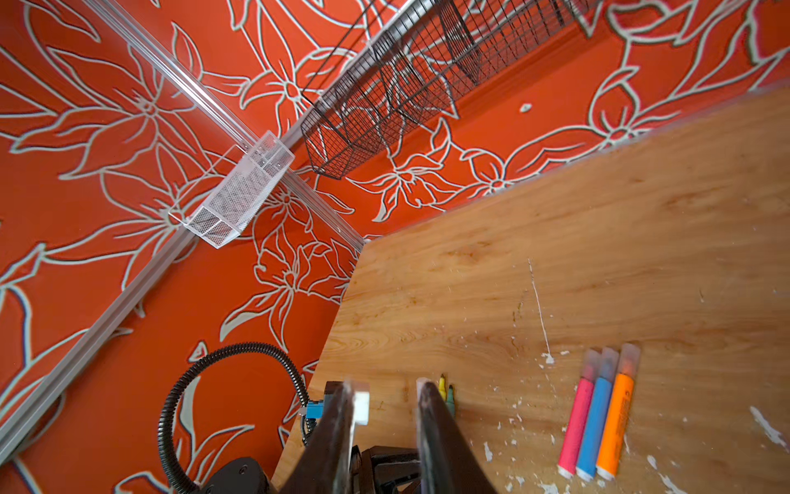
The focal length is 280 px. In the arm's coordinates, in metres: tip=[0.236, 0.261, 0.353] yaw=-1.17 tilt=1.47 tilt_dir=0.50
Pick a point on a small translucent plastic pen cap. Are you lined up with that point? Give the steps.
Small translucent plastic pen cap: pixel (610, 355)
Where the gripper would land if lowered vertically: below the image
Error right in the image ≈ 0.064 m
Error up in the image ≈ 0.141 m
Image right, in the arm's axes = (cos(yaw), sin(yaw)) = (cos(-1.17), sin(-1.17)) = (0.390, -0.921)
Image up, in the arm's axes = (-sin(yaw), cos(yaw)) = (0.921, 0.390)
Move = error right * image right + error up * image up = 0.064 * (0.390, -0.921) + 0.141 * (0.921, 0.390) = (0.155, -0.004) m
Target = tip + move = (0.236, 0.261) + (0.155, -0.004) = (0.391, 0.257) m
Length of the move = sqrt(0.155^2 + (-0.004)^2) = 0.155 m
Lined up (within 0.02 m)? 0.155 >= 0.02, so no
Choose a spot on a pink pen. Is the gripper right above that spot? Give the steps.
Pink pen: pixel (566, 467)
Where the gripper would land if lowered vertically: below the image
Error right in the image ≈ -0.032 m
Error up in the image ≈ 0.060 m
Image right, in the arm's axes = (cos(yaw), sin(yaw)) = (cos(-1.17), sin(-1.17)) = (0.390, -0.921)
Image up, in the arm's axes = (-sin(yaw), cos(yaw)) = (0.921, 0.390)
Move = error right * image right + error up * image up = -0.032 * (0.390, -0.921) + 0.060 * (0.921, 0.390) = (0.043, 0.053) m
Target = tip + move = (0.236, 0.261) + (0.043, 0.053) = (0.279, 0.314) m
Length of the move = sqrt(0.043^2 + 0.053^2) = 0.068 m
Lined up (within 0.02 m)? 0.068 >= 0.02, so no
